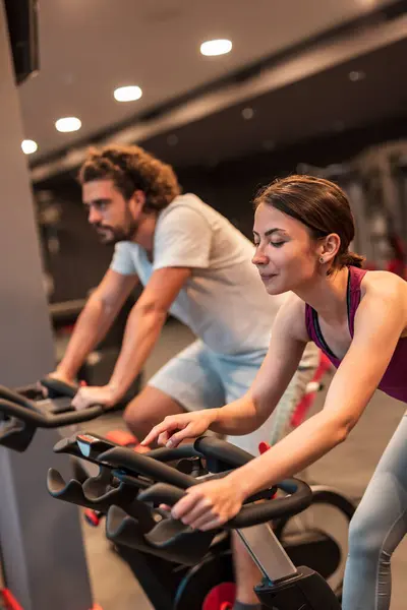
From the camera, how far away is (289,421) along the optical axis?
8.42 ft

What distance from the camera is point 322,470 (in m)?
3.95

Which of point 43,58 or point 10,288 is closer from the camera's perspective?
point 10,288

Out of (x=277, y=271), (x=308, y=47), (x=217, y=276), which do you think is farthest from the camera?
(x=308, y=47)

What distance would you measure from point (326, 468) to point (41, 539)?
1.73 m

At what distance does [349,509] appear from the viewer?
9.09 ft

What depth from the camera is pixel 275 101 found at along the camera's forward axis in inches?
338

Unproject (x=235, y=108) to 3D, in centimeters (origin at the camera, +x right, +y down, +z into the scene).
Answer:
(37, -226, 876)

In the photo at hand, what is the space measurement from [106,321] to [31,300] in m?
0.29

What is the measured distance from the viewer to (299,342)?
1728mm

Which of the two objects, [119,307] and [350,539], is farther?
[119,307]

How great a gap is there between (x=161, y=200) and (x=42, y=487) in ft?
3.64

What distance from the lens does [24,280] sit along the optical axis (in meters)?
2.67

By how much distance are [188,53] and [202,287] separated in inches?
169

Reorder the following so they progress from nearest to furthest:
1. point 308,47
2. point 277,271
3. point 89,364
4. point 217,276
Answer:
point 277,271
point 217,276
point 89,364
point 308,47

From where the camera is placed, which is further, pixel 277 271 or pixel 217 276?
pixel 217 276

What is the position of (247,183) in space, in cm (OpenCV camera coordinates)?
(75, -206, 1289)

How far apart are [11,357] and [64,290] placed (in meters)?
12.4

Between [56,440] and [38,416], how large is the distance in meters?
0.77

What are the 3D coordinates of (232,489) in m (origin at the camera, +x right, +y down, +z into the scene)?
(0.04, 0.28, 1.16)

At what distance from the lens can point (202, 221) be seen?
7.81 ft

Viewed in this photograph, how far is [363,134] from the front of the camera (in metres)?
11.2

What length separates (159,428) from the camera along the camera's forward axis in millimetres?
1495
